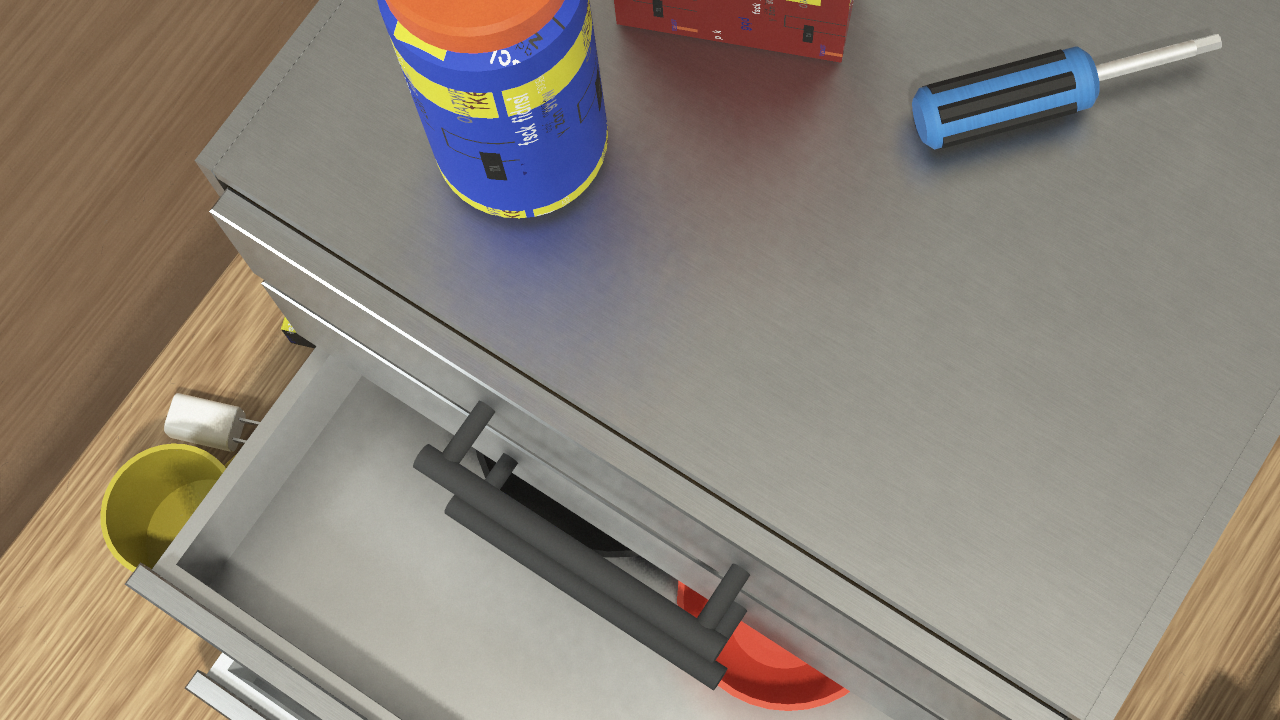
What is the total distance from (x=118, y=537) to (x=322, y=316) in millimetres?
335

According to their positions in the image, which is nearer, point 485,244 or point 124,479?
point 485,244

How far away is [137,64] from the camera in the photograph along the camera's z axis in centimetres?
204.3

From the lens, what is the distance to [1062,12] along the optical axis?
699 millimetres

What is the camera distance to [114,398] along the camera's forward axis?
1929mm

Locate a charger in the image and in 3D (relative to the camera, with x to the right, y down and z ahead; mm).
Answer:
[206, 422], at (-257, 37, 1085)

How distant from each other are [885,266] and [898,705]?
190 millimetres

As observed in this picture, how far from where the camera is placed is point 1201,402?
0.651m

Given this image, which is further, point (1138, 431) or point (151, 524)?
point (151, 524)

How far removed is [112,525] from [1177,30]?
635 millimetres

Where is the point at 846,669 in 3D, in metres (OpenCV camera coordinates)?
(0.084, 0.126, 0.743)

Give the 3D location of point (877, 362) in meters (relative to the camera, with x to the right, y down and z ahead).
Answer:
(0.086, 0.001, 0.661)

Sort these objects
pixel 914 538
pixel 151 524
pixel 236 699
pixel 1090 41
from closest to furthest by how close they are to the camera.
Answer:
pixel 914 538
pixel 1090 41
pixel 236 699
pixel 151 524

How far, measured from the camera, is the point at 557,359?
666 millimetres

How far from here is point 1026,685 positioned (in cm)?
62.5

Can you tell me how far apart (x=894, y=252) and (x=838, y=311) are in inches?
1.22

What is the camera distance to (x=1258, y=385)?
652 millimetres

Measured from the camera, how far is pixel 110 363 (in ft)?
6.365
